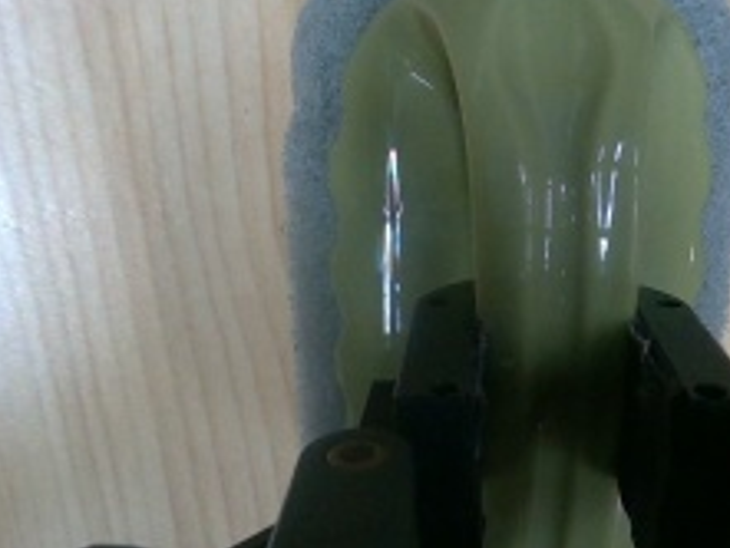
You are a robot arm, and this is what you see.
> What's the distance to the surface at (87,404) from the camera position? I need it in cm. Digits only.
18.0
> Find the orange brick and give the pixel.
Not in this picture
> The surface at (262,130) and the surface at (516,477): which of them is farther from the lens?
surface at (262,130)
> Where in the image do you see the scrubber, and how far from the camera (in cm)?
(520,130), 8.2 cm
